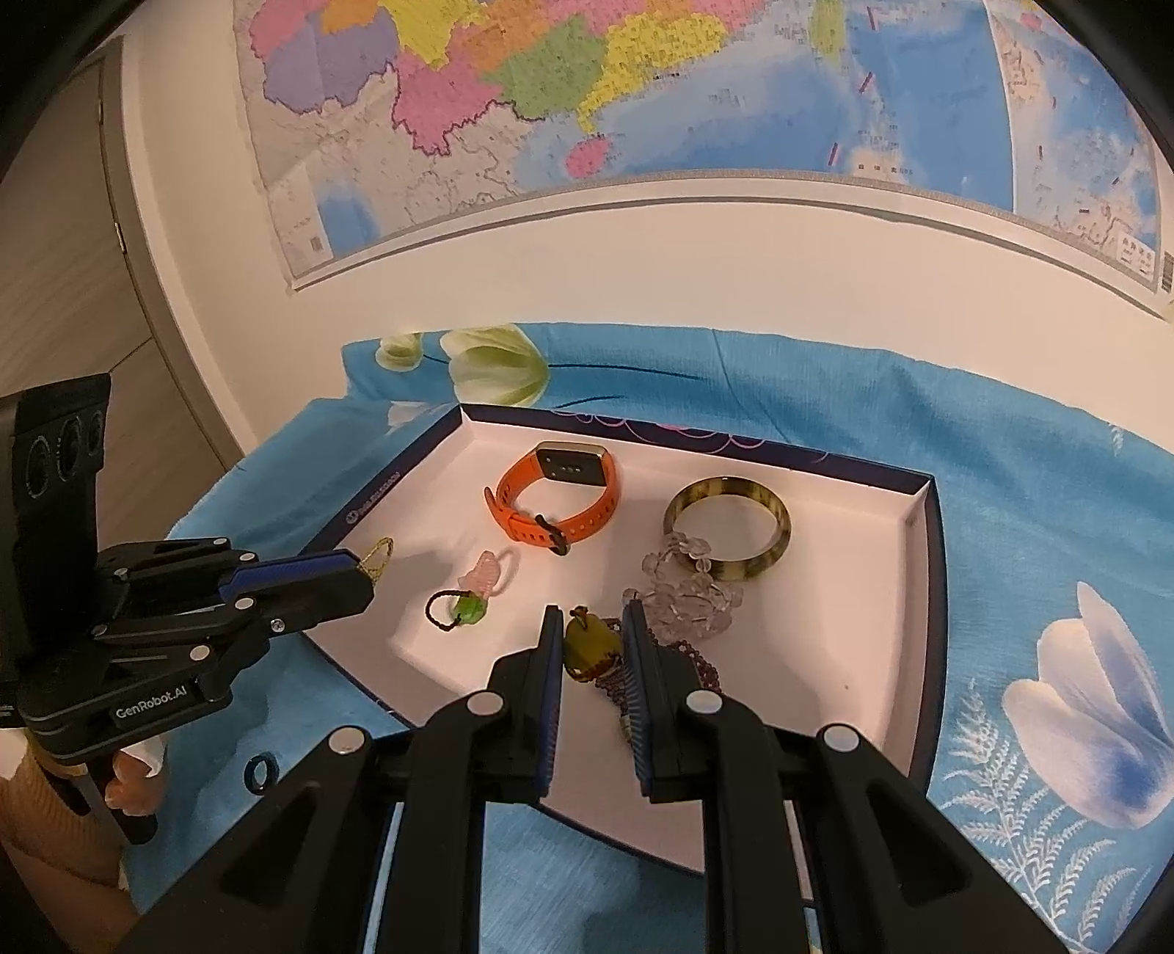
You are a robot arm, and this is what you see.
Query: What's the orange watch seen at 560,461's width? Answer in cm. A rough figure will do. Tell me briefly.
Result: The orange watch seen at 560,461 is approximately 7 centimeters in width.
